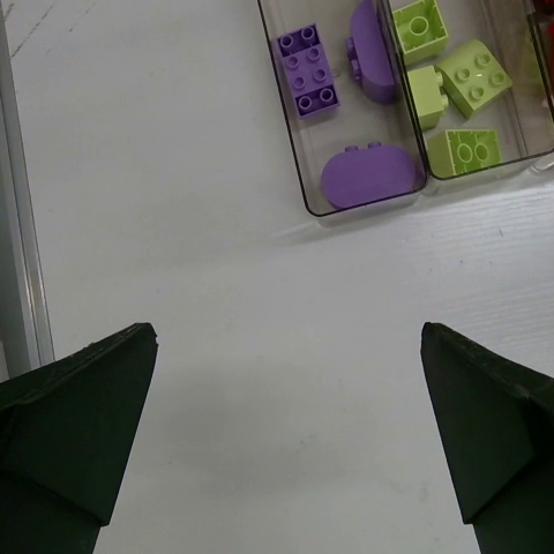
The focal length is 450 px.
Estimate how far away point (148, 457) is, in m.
0.363
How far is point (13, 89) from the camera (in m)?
0.388
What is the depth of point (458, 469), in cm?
11.6
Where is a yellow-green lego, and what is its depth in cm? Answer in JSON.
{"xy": [474, 80], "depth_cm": 30.4}
